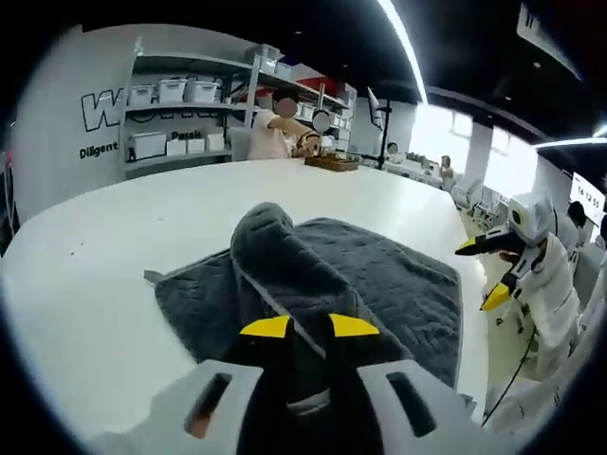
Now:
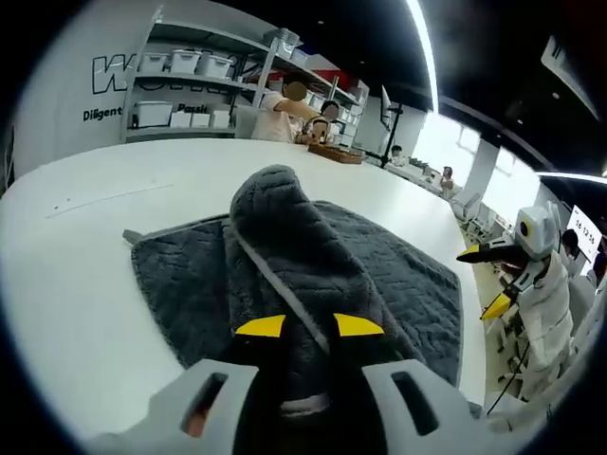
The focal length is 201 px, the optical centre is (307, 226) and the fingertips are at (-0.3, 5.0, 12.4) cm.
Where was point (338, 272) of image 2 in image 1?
[325, 290]
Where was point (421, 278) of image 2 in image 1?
[418, 280]
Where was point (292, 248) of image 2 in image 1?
[284, 275]
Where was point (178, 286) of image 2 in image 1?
[200, 316]
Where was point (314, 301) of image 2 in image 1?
[307, 317]
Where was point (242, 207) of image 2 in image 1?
[237, 247]
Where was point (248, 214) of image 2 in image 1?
[243, 253]
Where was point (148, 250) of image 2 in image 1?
[169, 288]
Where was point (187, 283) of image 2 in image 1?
[206, 312]
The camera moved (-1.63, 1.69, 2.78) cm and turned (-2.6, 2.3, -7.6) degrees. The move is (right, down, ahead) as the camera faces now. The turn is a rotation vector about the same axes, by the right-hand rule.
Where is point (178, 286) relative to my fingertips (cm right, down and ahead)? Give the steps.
Same point in image 1: (200, 316)
Lens distortion: too large to triangulate
Estimated depth ≈ 13.2 cm
Right of the camera ≈ -10.3 cm
Down from the camera ≈ 4.9 cm
Offset = (right, down, depth) - fingertips = (-10.3, 4.9, 13.2) - (-0.3, 5.0, 12.4) = (-10.0, -0.1, 0.8) cm
Is that point where the fingertips would close? no
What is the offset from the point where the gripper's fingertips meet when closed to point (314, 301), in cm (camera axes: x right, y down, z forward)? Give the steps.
Same point in image 1: (307, 317)
Lens distortion: too large to triangulate
Estimated depth ≈ 11.8 cm
Right of the camera ≈ 0.5 cm
Down from the camera ≈ 4.6 cm
Offset = (right, down, depth) - fingertips = (0.5, 4.6, 11.8) - (-0.3, 5.0, 12.4) = (0.8, -0.4, -0.6) cm
Is that point where the fingertips would close? yes
